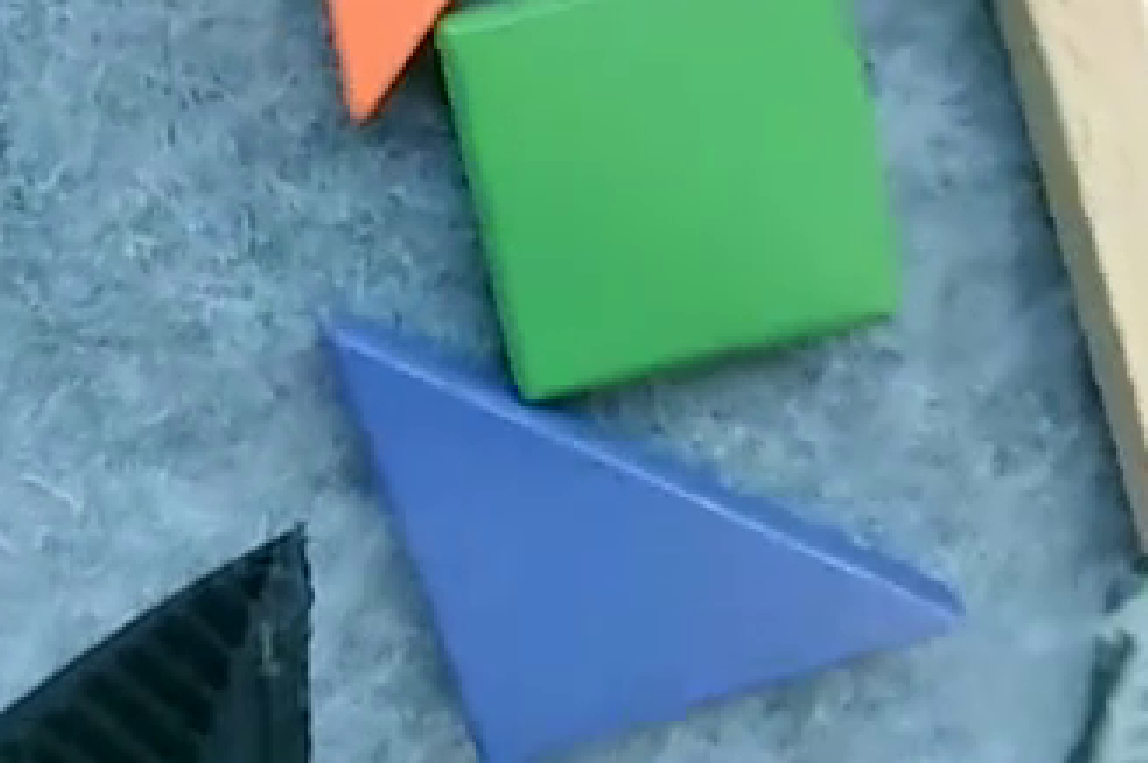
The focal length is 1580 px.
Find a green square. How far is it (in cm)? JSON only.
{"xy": [666, 117], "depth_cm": 13.4}
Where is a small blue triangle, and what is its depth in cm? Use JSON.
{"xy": [610, 593], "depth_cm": 14.4}
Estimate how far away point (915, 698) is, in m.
0.15
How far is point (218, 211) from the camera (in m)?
0.15
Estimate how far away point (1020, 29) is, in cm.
13.4
